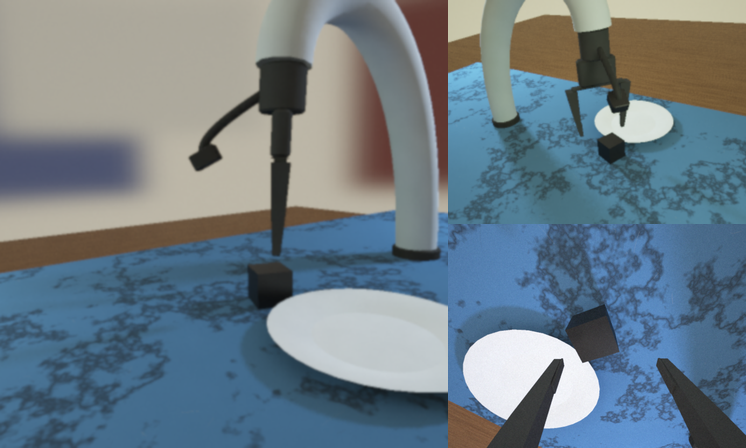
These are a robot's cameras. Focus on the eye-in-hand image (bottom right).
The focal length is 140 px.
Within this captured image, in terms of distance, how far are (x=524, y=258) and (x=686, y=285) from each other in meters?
0.21

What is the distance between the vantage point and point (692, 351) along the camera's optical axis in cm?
23.2

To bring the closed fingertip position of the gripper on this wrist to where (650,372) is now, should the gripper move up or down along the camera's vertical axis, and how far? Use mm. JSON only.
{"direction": "down", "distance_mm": 38}

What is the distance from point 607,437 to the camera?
352mm

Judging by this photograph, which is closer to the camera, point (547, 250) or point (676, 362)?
point (547, 250)

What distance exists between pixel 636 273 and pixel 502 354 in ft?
0.79

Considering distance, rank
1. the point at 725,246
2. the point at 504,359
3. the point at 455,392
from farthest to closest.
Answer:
the point at 455,392, the point at 504,359, the point at 725,246

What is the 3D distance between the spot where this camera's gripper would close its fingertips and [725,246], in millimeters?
192

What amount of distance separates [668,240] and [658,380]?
222 millimetres

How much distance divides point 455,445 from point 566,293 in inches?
97.26

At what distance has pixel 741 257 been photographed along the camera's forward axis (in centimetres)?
16.9

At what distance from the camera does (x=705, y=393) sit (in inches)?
10.83

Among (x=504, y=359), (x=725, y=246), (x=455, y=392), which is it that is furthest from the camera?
(x=455, y=392)

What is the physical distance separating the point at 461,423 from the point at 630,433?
188.0 cm

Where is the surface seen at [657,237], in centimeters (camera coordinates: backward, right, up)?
(-16.2, 7.0, 11.3)

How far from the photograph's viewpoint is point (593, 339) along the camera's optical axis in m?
0.17

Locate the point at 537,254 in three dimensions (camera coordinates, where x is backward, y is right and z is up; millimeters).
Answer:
(-171, -72, 100)

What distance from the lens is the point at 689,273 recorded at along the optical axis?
17.7cm

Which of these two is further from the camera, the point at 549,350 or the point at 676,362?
the point at 676,362

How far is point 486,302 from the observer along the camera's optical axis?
0.20m

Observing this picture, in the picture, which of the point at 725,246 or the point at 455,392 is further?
the point at 455,392

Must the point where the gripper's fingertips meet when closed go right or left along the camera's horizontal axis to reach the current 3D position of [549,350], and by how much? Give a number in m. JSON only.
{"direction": "left", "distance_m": 0.088}

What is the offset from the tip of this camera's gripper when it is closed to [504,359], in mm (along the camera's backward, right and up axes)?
(-90, -172, -12)

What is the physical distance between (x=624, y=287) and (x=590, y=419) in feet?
0.96

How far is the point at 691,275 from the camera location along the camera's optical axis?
17.9 cm

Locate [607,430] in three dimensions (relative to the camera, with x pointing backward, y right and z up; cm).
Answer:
(-33.6, 2.6, -22.7)

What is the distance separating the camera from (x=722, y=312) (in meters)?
0.20
